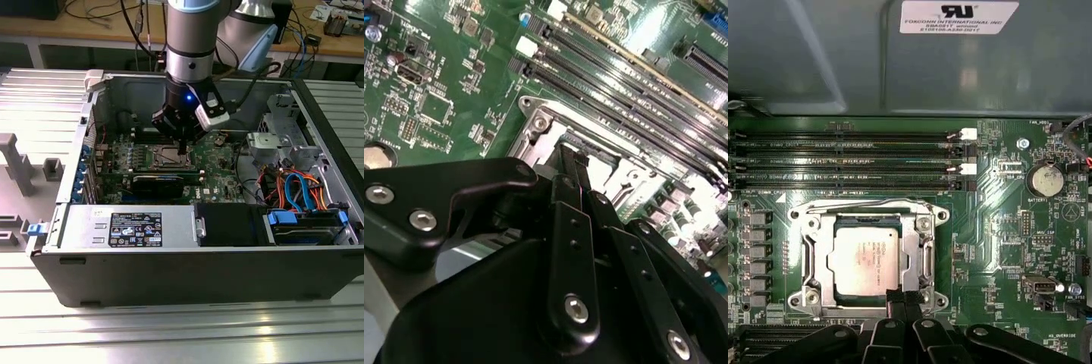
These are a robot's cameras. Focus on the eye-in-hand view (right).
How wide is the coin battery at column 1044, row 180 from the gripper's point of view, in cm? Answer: Roughly 2.3 centimeters
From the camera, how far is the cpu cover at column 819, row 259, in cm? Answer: Roughly 18.6 centimeters
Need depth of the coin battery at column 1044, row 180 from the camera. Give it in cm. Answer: Roughly 18.7 centimeters
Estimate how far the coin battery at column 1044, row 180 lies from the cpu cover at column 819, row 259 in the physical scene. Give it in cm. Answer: Roughly 14.9 centimeters
